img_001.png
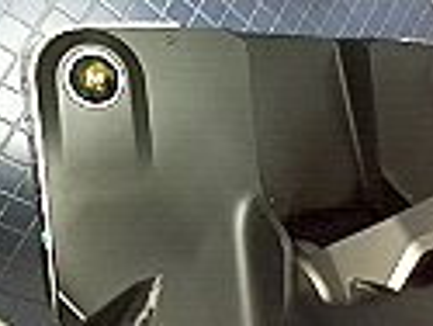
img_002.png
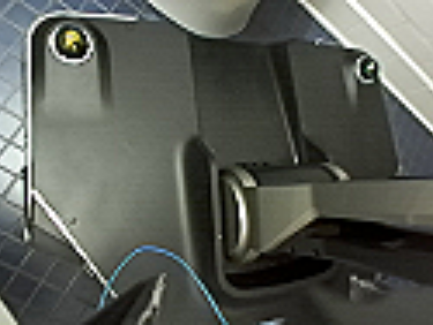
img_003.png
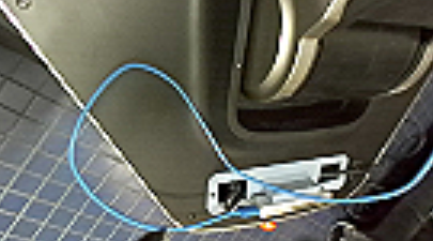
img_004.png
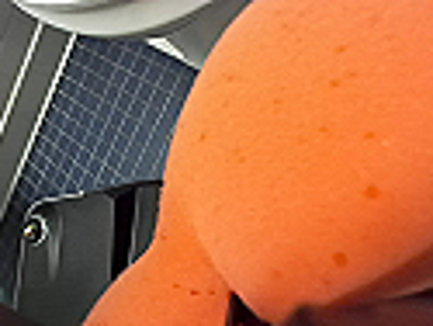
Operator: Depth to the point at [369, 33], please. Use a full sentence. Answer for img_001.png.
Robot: The range from the camera to the point at [369, 33] is 79.4 centimetres.
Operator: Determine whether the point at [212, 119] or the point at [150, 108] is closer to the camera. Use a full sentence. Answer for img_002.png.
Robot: Weighing the point at [212, 119] against the point at [150, 108] for camera distance, the nearer is the point at [150, 108].
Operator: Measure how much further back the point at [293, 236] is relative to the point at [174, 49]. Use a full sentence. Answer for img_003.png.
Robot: Behind the point at [174, 49], at a greater camera distance, sits the point at [293, 236], by 70.5 centimetres.
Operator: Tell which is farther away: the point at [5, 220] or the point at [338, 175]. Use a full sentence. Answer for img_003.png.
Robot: Between the point at [5, 220] and the point at [338, 175], the object deeper in the scene is the point at [5, 220].
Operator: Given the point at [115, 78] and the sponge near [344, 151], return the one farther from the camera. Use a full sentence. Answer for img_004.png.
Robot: Looking at the point at [115, 78] and the sponge near [344, 151], the one further back is the point at [115, 78].
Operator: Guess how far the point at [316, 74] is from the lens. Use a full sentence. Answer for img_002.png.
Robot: The scene depth at the point at [316, 74] is 57.9 centimetres.
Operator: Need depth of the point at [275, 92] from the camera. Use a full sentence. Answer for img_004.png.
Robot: The point at [275, 92] is at a depth of 7.2 centimetres.
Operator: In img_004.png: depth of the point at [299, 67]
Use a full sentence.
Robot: Relative to the camera, the point at [299, 67] sits at a depth of 7.0 centimetres.
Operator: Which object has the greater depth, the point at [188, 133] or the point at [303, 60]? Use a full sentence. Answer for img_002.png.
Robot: Seen from the camera, of the point at [188, 133] and the point at [303, 60] the further one is the point at [303, 60].
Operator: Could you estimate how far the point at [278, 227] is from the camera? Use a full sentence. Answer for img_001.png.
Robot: The picture puts the point at [278, 227] at a depth of 32.4 centimetres.
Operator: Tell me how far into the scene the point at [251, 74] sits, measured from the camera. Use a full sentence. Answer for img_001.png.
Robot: The range from the camera to the point at [251, 74] is 41.2 centimetres.
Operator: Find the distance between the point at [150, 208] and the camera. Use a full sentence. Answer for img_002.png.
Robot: The distance from the camera to the point at [150, 208] is 40.3 centimetres.
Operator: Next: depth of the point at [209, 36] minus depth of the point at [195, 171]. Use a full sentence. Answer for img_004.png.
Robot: Taking the point at [195, 171] as the reference, the point at [209, 36] is farther away by 47.6 centimetres.
